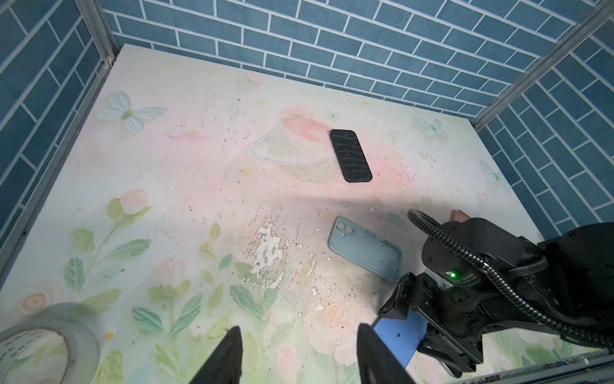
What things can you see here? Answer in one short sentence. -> I can see phone-like objects, a black robotic hand with a cable, black gripper fingers, a round object at the edge, a floral-patterned surface and blue brick-patterned walls.
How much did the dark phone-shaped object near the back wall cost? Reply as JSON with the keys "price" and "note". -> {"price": null, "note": "The price can't be told from the photo."}
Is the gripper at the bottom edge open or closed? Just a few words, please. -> It's open.
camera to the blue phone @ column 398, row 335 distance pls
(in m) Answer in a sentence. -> The scene depth at the blue phone @ column 398, row 335 is 0.356 m.
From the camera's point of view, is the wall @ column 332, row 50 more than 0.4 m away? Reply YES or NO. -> YES
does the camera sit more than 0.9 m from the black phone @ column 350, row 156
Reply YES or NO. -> NO
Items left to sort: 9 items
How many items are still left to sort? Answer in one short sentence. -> There are 9 items left to sort.
